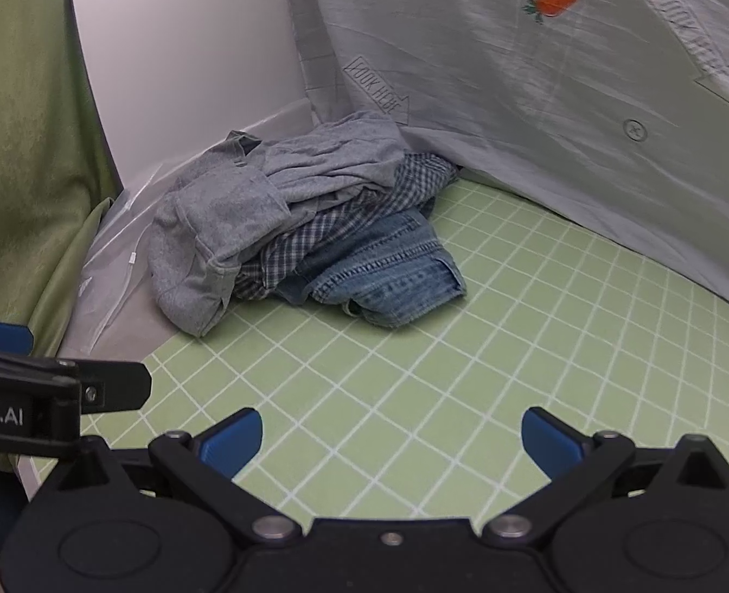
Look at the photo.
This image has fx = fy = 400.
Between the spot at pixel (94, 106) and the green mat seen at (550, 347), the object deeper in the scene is the spot at pixel (94, 106).
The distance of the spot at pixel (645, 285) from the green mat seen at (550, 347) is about 17.3 cm.
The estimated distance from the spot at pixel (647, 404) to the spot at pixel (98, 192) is 70.7 cm.
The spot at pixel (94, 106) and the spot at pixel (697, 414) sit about 76.1 cm from each other.
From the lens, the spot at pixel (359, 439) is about 28.7 cm away.
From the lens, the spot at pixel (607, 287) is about 38.8 cm away.
